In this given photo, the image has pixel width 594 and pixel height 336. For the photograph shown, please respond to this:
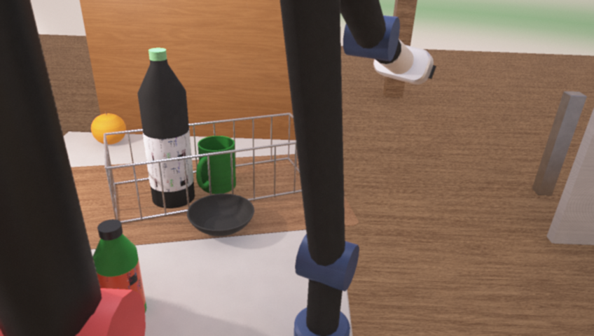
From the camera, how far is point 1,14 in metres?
0.27

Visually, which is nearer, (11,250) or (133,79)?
(11,250)

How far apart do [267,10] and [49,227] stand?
108.3 cm

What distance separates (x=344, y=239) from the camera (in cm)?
52.2

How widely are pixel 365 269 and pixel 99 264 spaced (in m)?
1.35

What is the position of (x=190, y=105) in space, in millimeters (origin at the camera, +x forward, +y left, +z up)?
(1429, 341, 200)

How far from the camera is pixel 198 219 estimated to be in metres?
0.86

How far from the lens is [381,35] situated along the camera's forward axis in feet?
1.90

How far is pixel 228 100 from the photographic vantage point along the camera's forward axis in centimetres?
141.9

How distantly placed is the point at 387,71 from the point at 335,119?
1.335 ft

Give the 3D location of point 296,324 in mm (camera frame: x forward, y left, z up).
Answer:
(614, 0, -215)

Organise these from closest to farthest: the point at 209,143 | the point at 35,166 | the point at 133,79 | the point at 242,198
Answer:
the point at 35,166
the point at 242,198
the point at 209,143
the point at 133,79

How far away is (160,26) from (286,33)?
43.02 inches

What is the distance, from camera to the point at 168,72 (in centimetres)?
81.2

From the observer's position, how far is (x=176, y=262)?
0.77m

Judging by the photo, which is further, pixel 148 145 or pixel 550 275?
pixel 550 275

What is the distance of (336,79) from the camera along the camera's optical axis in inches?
14.53
